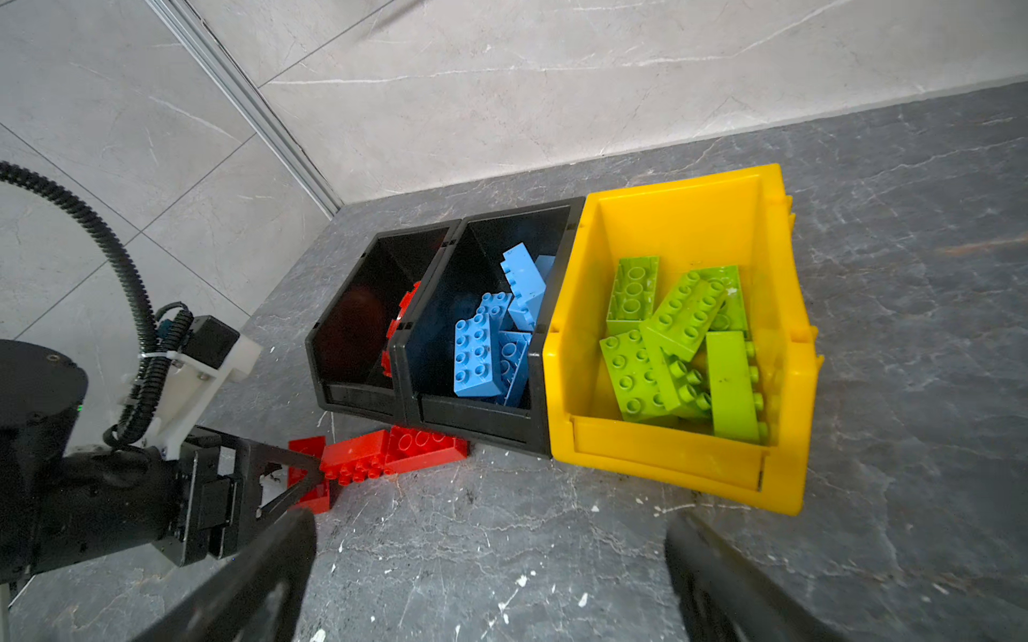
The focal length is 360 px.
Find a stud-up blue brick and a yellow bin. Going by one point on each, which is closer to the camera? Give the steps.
Stud-up blue brick: at (476, 351), depth ≈ 27.3 cm
Yellow bin: at (719, 219), depth ≈ 24.7 cm
Comparison: 24.7 < 27.3
Closer: yellow bin
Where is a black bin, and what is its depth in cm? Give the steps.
Location: (540, 226)
Opposite edges: (465, 437), (495, 212)
Span in pixels = √((495 - 465)² + (437 - 212)²) = 227 px
Actual span ≈ 17.8 cm
Depth = focal length × actual span / span in pixels = 360 × 17.8 / 227 = 28.2 cm
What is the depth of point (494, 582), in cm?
22.3
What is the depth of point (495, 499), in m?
0.25
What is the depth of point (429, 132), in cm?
57.8
